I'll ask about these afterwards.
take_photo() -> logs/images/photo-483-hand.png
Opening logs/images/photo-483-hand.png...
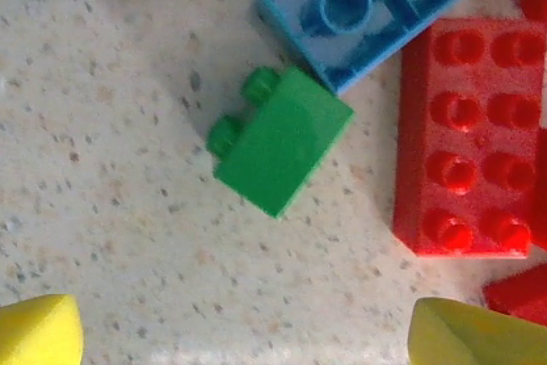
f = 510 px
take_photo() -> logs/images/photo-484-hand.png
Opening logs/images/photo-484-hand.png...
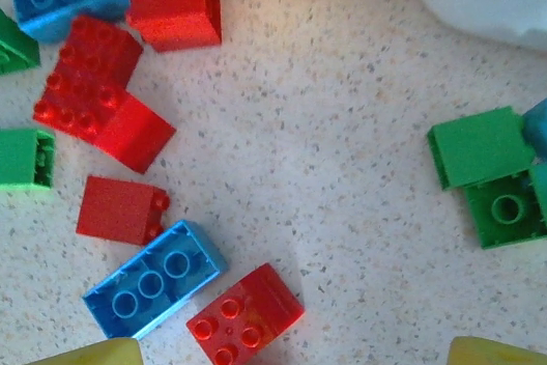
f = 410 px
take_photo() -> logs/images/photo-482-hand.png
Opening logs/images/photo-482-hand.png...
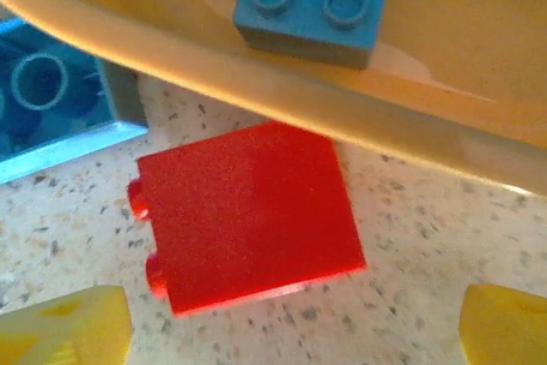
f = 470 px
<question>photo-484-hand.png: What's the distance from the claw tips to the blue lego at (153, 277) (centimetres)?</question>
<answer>12.8</answer>
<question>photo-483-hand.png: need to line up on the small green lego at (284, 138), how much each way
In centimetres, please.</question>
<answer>right: 0.9, up: 1.8</answer>
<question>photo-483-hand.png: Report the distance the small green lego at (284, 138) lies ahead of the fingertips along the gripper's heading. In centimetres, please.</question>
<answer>3.8</answer>
